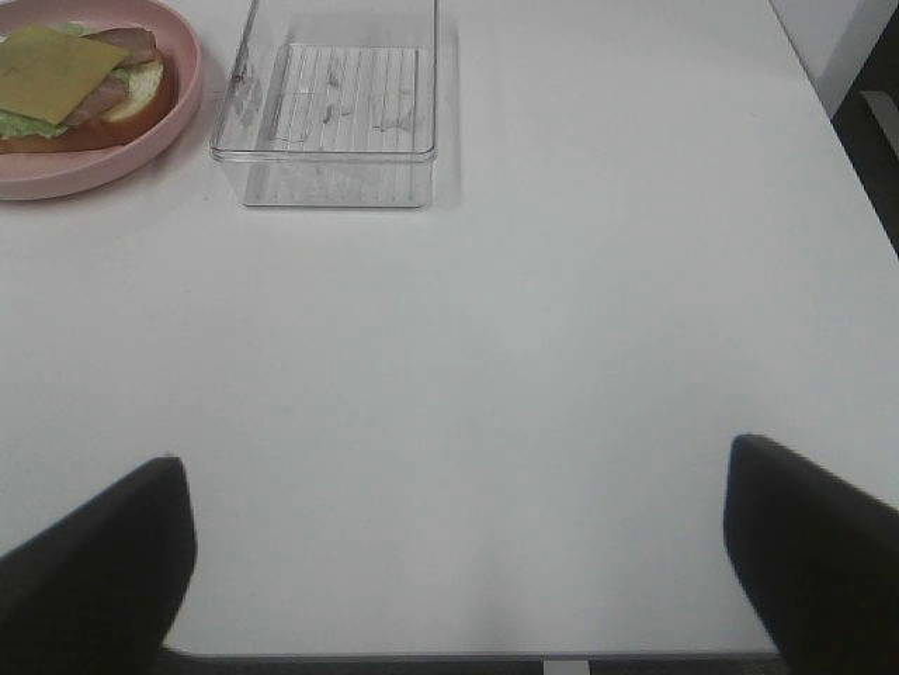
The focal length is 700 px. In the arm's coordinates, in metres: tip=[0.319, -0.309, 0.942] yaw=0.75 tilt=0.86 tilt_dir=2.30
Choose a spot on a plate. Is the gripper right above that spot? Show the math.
Plate: pixel (30, 176)
Spot straight below the gripper: (430, 619)
Gap right in the picture ≈ -0.238 m
Gap up in the picture ≈ 0.246 m
Picture right, in the arm's axes = (cos(yaw), sin(yaw)) = (cos(0.75), sin(0.75)) = (0.732, 0.682)
Picture up, in the arm's axes = (-sin(yaw), cos(yaw)) = (-0.682, 0.732)
Move = gap right × picture right + gap up × picture up = -0.238 × (0.732, 0.682) + 0.246 × (-0.682, 0.732) = (-0.342, 0.018) m
Target = tip + move = (0.319, -0.309) + (-0.342, 0.018) = (-0.023, -0.291) m
Distance to move = √((-0.342)² + 0.018²) = 0.342 m
Lined up (within 0.02 m)? 0.342 ≥ 0.02, so no
